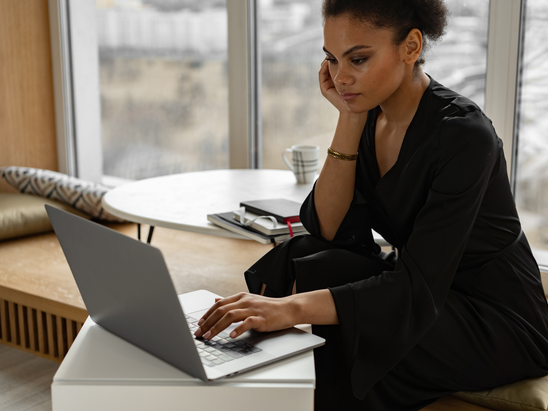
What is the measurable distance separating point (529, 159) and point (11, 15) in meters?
2.48

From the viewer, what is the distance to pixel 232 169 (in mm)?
2331

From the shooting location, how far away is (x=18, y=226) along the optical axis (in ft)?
7.93

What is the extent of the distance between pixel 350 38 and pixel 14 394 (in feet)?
4.42

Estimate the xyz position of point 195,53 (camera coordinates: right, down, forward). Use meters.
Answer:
(-0.37, -0.71, 2.68)

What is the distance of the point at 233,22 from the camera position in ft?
8.18

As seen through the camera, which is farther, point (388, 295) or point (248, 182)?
point (248, 182)

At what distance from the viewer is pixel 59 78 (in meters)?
3.07

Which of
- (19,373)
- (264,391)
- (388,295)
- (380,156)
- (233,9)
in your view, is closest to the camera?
(264,391)

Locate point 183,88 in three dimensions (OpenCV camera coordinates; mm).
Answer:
(-434, -563, 2760)

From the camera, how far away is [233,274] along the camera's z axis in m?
2.08

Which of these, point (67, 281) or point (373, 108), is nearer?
point (373, 108)

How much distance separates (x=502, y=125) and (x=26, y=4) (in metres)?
2.39

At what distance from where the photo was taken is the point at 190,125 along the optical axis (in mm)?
2789

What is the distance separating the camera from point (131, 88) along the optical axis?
294 cm

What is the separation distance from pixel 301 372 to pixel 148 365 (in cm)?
20

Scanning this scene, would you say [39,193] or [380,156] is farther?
[39,193]

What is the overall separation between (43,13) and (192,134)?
1082 millimetres

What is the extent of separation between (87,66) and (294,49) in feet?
4.21

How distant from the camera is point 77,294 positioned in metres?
1.81

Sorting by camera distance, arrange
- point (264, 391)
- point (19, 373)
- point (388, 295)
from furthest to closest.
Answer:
point (19, 373) > point (388, 295) > point (264, 391)

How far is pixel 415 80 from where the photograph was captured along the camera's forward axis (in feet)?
3.70

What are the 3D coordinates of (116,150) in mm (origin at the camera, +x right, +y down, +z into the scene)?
(-850, -299, 3103)
